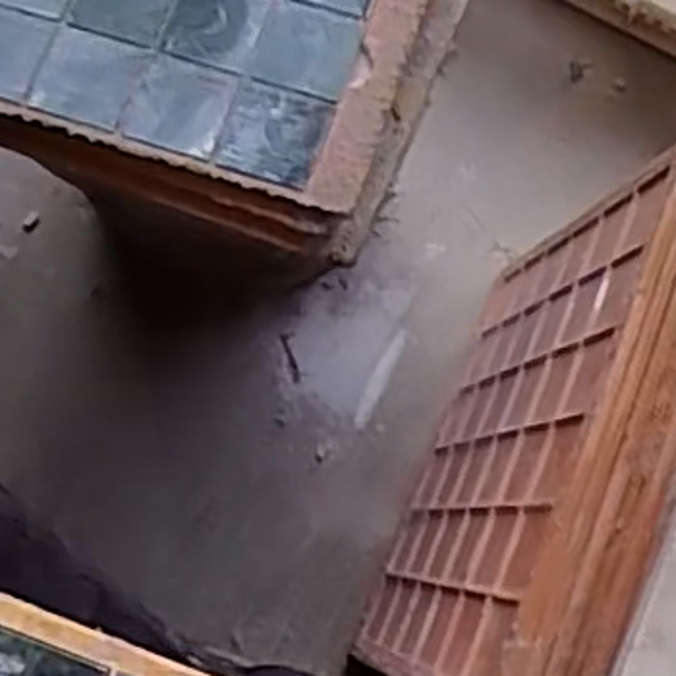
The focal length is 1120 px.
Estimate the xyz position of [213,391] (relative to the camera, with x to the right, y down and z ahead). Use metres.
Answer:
(-0.102, 0.042, 0.919)

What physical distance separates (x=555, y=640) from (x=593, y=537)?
53 millimetres

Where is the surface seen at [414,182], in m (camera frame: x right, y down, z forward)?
(0.066, -0.136, 0.961)

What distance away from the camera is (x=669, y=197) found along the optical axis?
1.976 feet

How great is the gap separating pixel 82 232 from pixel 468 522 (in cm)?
39.8

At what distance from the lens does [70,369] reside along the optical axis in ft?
3.014

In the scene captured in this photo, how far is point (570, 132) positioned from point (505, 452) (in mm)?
349

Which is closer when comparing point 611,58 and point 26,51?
point 26,51

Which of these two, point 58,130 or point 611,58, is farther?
point 611,58

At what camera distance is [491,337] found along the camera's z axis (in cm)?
88.9

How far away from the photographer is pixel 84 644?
436 millimetres

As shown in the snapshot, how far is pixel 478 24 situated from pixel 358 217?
0.402 meters

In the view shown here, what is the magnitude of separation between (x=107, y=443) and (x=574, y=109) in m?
0.479

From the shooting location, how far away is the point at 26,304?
0.926 metres

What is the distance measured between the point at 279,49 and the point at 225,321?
397 mm

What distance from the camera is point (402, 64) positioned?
0.561m

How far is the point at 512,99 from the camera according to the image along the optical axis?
946 mm

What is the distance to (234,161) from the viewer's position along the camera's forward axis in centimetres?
55.0

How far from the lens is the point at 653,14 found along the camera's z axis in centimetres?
89.8

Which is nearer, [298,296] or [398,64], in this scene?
[398,64]

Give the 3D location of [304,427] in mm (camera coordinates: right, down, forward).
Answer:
(-28, 72, 917)
